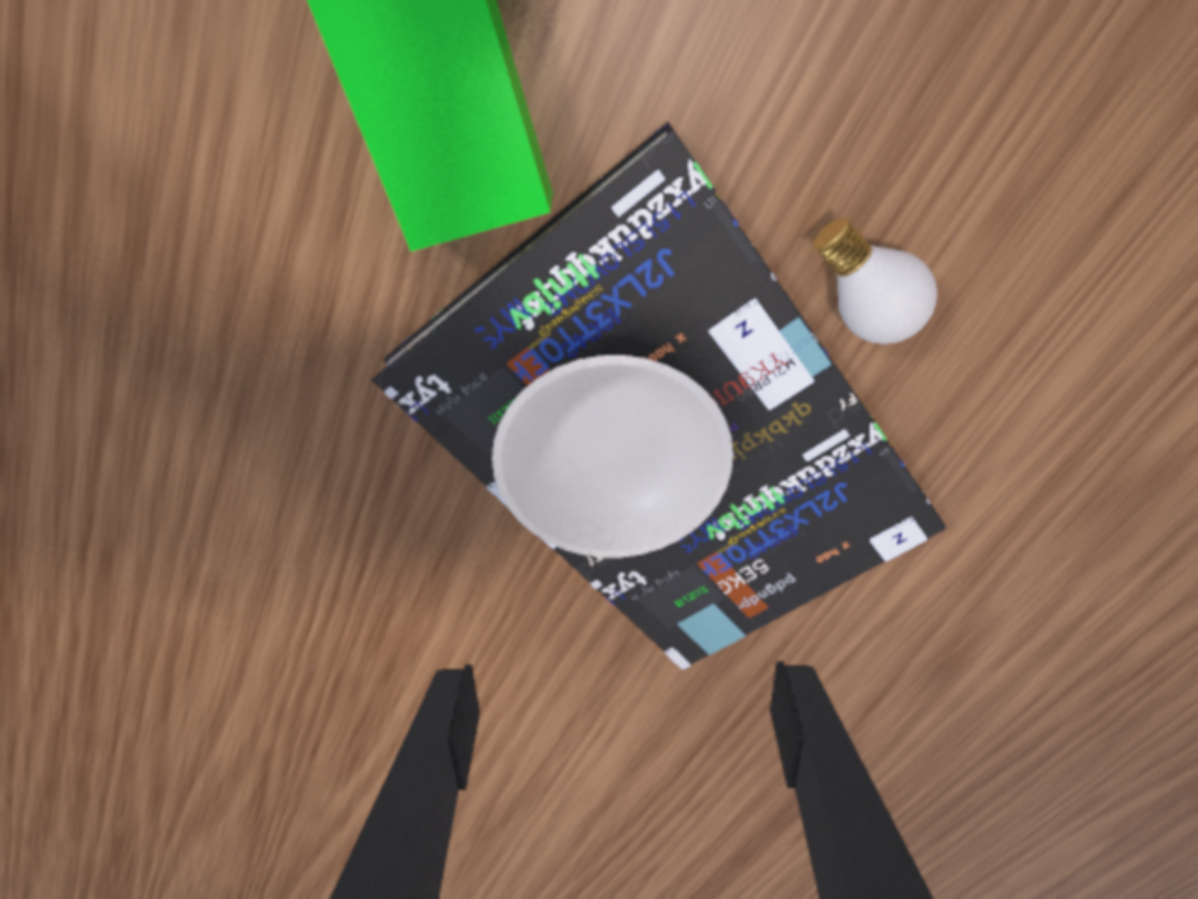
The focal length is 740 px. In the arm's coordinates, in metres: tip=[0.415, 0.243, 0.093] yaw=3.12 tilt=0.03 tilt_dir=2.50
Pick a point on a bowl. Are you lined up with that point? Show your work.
Bowl: at (613, 456)
Where the gripper would land: (608, 364)
Error right in the image ≈ 0.001 m
Error up in the image ≈ -0.044 m
Image right, in the arm's axes = (cos(yaw), sin(yaw)) = (cos(3.12), sin(3.12)) = (-1.000, 0.022)
Image up, in the arm's axes = (-sin(yaw), cos(yaw)) = (-0.022, -1.000)
Move = error right × image right + error up × image up = 0.001 × (-1.000, 0.022) + (-0.044) × (-0.022, -1.000) = (0.000, 0.044) m
Target = tip + move = (0.415, 0.243) + (0.000, 0.044) = (0.415, 0.287) m
Length of the move = √(0.000² + 0.044²) = 0.044 m
Lined up (within 0.02 m)? 0.044 ≥ 0.02, so no
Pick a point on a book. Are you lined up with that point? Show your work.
Book: at (717, 330)
Where the gripper would land: (608, 364)
Error right in the image ≈ 0.039 m
Error up in the image ≈ 0.004 m
Image right, in the arm's axes = (cos(yaw), sin(yaw)) = (cos(3.12), sin(3.12)) = (-1.000, 0.022)
Image up, in the arm's axes = (-sin(yaw), cos(yaw)) = (-0.022, -1.000)
Move = error right × image right + error up × image up = 0.039 × (-1.000, 0.022) + 0.004 × (-0.022, -1.000) = (-0.039, -0.003) m
Target = tip + move = (0.415, 0.243) + (-0.039, -0.003) = (0.376, 0.240) m
Length of the move = √((-0.039)² + (-0.003)²) = 0.039 m
Lined up (within 0.02 m)? 0.039 ≥ 0.02, so no
